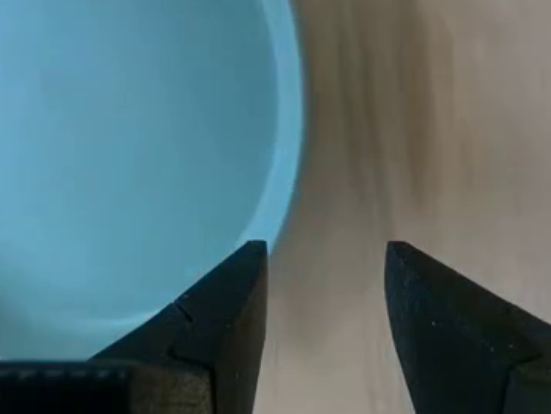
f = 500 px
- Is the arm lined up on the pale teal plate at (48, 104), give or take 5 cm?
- no
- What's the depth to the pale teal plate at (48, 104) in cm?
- That's 17.0 cm.
